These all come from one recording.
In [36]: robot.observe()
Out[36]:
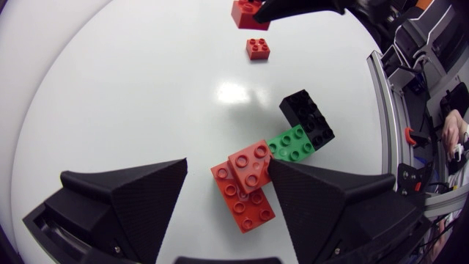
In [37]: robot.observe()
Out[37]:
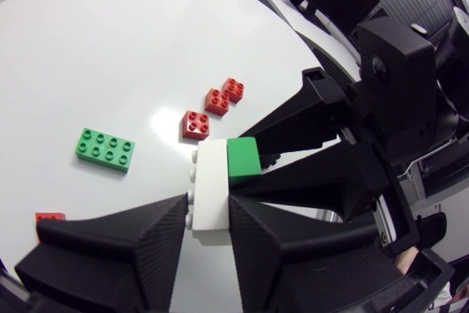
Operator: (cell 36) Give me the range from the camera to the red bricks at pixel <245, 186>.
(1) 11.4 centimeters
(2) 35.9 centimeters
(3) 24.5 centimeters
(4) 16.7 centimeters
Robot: (1)
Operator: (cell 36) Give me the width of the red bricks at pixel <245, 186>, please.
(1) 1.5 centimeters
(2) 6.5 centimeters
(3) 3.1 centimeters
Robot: (3)
